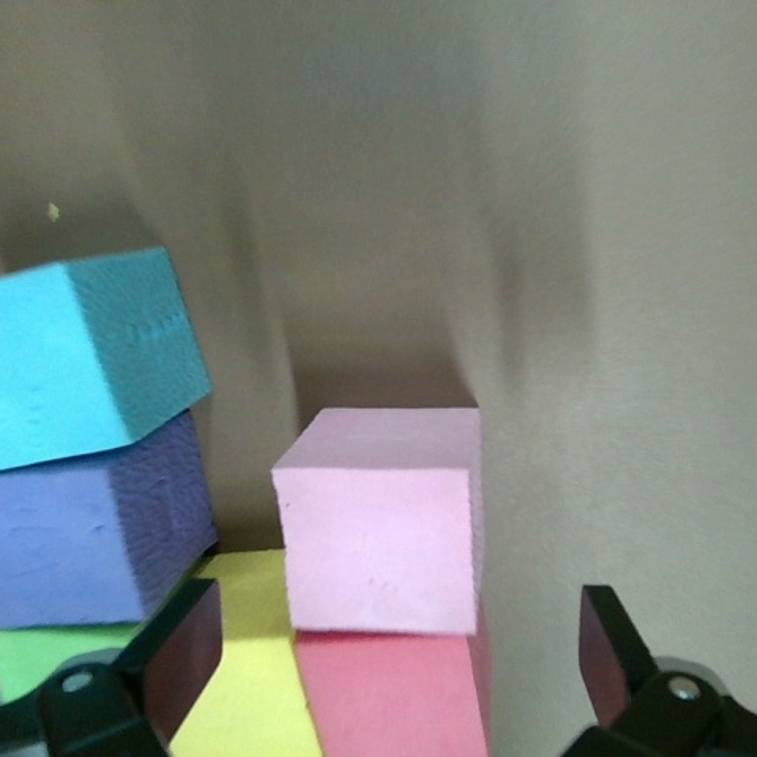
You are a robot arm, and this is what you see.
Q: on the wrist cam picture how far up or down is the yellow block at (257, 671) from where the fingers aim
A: 41 mm down
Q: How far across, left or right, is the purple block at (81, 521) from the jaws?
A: 109 mm left
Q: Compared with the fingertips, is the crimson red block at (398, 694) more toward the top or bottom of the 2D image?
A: bottom
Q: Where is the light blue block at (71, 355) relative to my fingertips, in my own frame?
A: 102 mm left, 69 mm up, 26 mm forward
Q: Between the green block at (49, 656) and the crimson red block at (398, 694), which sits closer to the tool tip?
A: the crimson red block
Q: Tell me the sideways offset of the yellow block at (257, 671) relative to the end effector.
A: 53 mm left
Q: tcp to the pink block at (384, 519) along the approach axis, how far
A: 23 mm
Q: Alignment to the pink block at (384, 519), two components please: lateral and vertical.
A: 7 mm left, 20 mm up
